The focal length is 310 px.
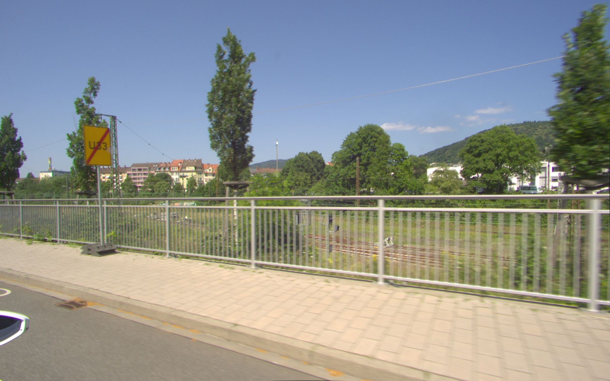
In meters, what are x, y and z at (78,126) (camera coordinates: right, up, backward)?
(-8.18, 2.41, -11.26)

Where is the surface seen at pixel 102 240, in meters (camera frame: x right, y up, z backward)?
(-5.58, -1.16, -8.57)

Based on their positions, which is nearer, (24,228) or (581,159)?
(581,159)

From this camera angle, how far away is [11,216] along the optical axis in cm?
1105

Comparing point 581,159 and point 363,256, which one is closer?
point 581,159

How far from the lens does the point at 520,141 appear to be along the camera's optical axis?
67121 mm

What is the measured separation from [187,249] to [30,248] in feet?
15.1

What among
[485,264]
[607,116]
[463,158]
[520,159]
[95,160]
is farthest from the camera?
[463,158]

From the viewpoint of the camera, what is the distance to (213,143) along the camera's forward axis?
7948 mm

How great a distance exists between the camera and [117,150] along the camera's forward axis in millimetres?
7723

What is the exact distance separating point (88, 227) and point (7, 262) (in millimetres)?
2068

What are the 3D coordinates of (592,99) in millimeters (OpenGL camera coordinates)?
(4093, 1327, -4444)

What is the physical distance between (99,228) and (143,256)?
7.99ft

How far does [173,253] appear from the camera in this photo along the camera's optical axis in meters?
7.01

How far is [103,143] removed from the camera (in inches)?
294

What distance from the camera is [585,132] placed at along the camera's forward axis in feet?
14.5

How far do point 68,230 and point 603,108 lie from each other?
40.8 ft

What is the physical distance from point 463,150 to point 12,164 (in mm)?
80405

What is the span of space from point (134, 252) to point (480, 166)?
74815 mm

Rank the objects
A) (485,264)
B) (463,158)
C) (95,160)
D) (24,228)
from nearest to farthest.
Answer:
(95,160) → (24,228) → (485,264) → (463,158)

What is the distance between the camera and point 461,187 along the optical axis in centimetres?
7681

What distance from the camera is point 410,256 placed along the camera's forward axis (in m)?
39.9
